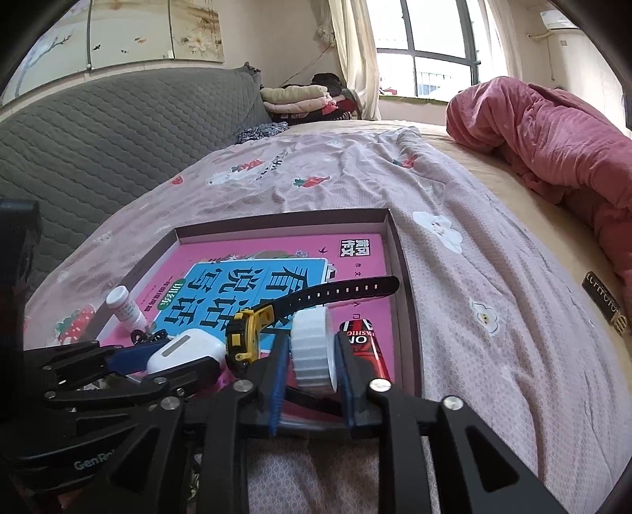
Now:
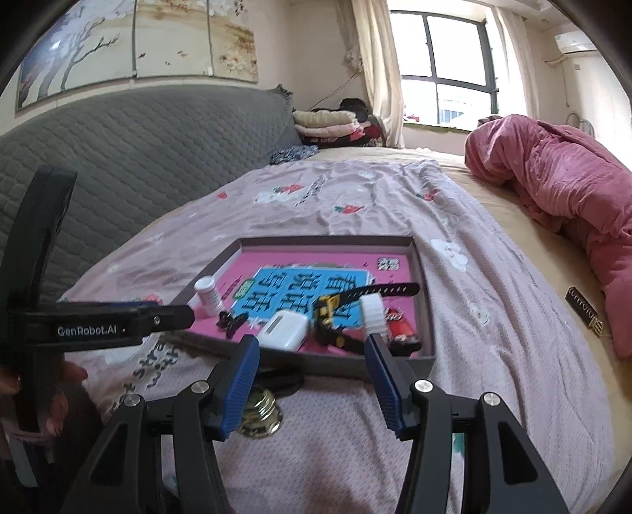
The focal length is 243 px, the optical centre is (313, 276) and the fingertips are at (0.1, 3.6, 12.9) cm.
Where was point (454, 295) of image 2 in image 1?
[450, 290]
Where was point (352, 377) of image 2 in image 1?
[291, 436]
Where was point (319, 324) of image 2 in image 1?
[231, 359]
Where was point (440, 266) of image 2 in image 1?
[427, 247]
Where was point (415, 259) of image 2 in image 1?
[392, 239]
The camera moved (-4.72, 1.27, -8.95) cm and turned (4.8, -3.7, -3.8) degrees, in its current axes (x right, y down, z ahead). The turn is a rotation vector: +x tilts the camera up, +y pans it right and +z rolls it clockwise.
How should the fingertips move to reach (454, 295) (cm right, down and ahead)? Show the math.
Same point in image 1: (450, 290)
Lens distortion: noticeable, but triangulation still works here
With the camera's turn undone = (450, 290) rotated by (-4.8, 3.7, 3.8) degrees = (471, 322)
Shift in y = 322 - 295 = 27 px
Pixels from centre = 322 - 276 = 46 px
Depth = (focal length * move down - pixels from centre * move ahead) / shift = (243 * 1.27 - 46 * (-8.95)) / 27 = (308.61 - (-411.7)) / 27 = 720.31 / 27 = 26.7 cm
Right of the camera: about 17.7 cm
Down from the camera: about 2.4 cm
From the fingertips = (right, down, depth) - fingertips = (17.7, 2.4, 26.7) - (0.1, 3.6, 12.9) = (17.6, -1.2, 13.8) cm
Between the fingers? no
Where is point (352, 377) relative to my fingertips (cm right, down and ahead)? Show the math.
Same point in image 1: (291, 436)
Lens distortion: too large to triangulate
Depth: about 20.2 cm
Right of the camera: about 3.5 cm
Down from the camera: about 9.0 cm
From the fingertips = (right, down, depth) - fingertips = (3.5, 9.0, 20.2) - (0.1, 3.6, 12.9) = (3.4, 5.4, 7.3) cm
Between the fingers? no
